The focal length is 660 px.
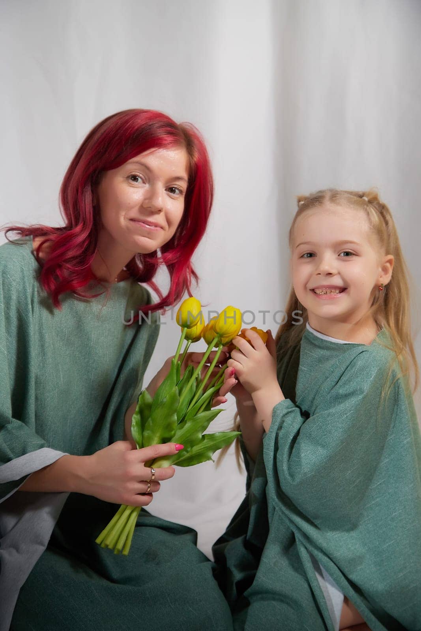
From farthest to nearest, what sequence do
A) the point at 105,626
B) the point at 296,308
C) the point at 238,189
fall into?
the point at 238,189 → the point at 296,308 → the point at 105,626

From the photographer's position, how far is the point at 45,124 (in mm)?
1481

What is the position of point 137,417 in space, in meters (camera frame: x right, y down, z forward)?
(-0.12, 0.17, 1.09)

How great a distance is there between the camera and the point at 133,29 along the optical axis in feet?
4.71

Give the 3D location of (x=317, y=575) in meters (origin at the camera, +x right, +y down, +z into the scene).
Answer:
(0.17, 0.42, 1.08)

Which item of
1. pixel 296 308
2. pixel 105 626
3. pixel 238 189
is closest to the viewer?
pixel 105 626

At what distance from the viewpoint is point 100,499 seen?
1.27m

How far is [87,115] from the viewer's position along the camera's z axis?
149 cm

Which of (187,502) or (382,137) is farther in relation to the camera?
(187,502)

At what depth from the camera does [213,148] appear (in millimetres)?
1512

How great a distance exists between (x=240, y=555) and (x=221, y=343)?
0.39 metres

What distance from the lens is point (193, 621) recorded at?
1054 millimetres

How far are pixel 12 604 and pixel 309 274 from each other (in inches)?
28.4

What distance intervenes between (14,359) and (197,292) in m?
0.54

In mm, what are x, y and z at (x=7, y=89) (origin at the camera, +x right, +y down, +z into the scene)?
(-449, -499, 1466)

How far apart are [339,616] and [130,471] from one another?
0.41 m

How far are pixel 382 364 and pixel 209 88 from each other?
0.76m

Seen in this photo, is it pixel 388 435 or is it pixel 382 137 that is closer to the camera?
pixel 388 435

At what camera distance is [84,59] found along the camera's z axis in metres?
1.45

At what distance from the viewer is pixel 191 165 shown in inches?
49.5

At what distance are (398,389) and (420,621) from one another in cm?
38

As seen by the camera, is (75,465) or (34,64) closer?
(75,465)

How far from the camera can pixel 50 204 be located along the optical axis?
153 cm
